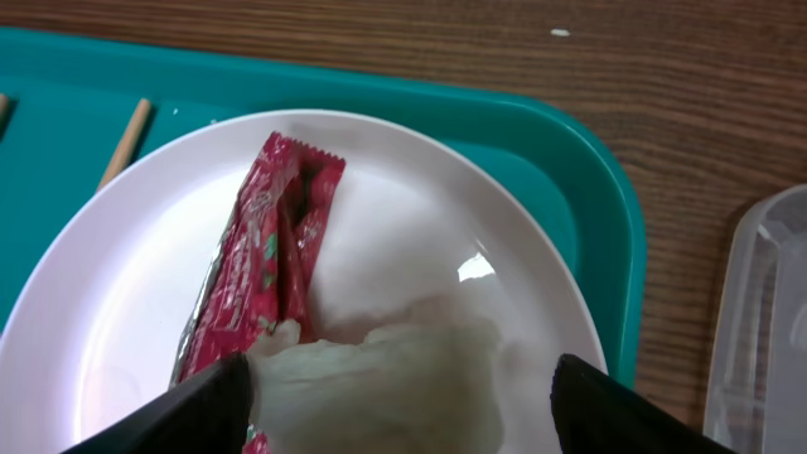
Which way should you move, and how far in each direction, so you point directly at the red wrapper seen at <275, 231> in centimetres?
3.8 cm to the left / 1.7 cm up
